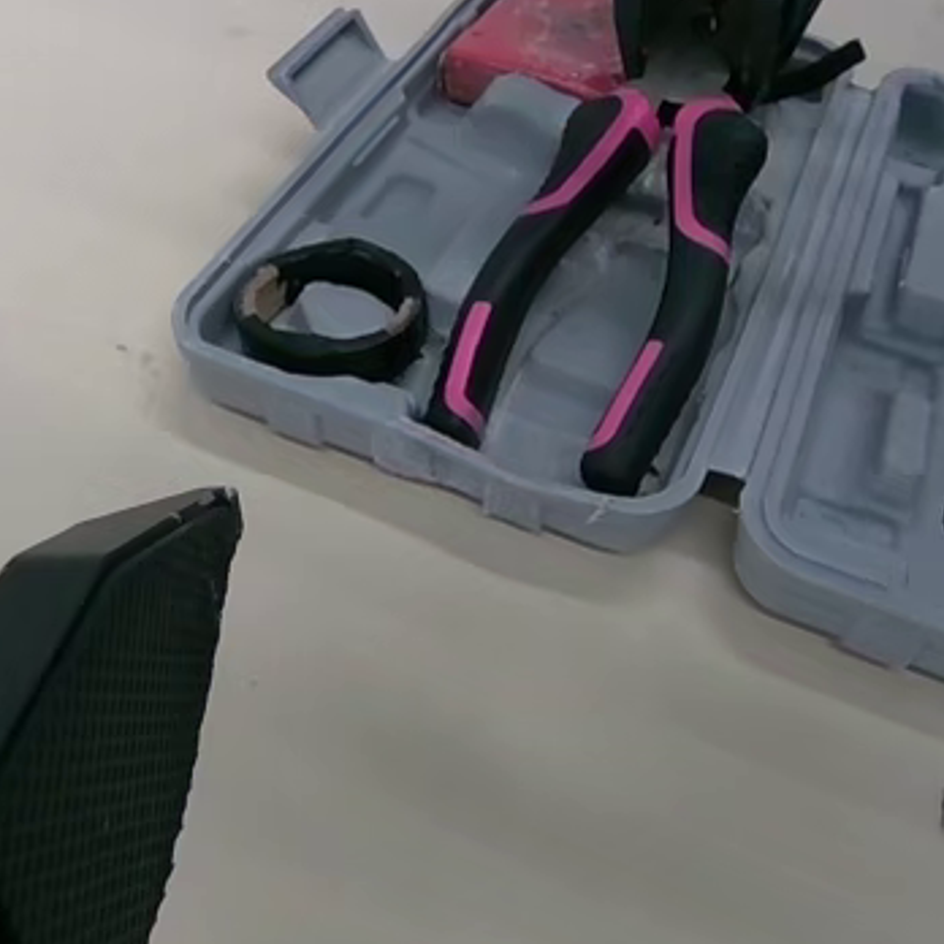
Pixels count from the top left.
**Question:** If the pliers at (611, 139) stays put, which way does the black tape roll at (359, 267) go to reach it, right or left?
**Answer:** Right.

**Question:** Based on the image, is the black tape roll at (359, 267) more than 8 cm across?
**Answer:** No.

